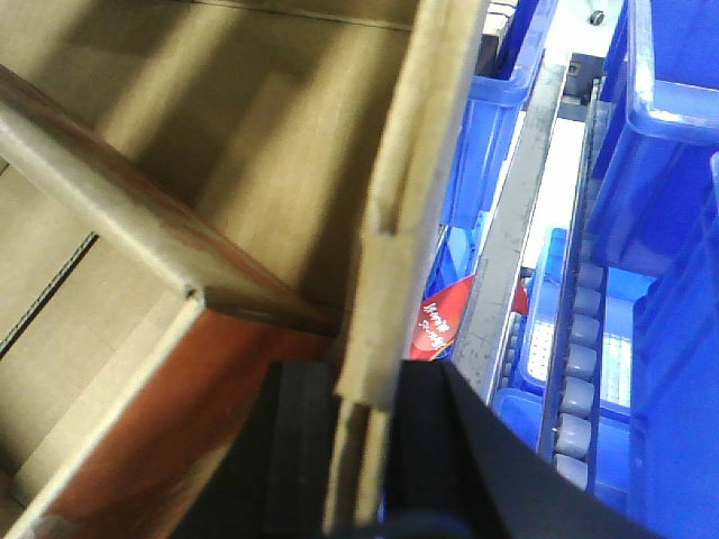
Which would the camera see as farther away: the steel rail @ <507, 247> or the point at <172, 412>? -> steel rail @ <507, 247>
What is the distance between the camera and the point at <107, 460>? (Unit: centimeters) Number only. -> 13.2
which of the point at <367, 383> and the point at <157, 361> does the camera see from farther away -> point at <157, 361>
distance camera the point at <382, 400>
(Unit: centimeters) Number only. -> 8.8
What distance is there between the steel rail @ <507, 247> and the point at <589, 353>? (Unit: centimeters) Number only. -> 11.9
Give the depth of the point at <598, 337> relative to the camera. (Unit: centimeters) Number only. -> 49.7
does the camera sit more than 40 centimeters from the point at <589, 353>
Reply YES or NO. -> YES.
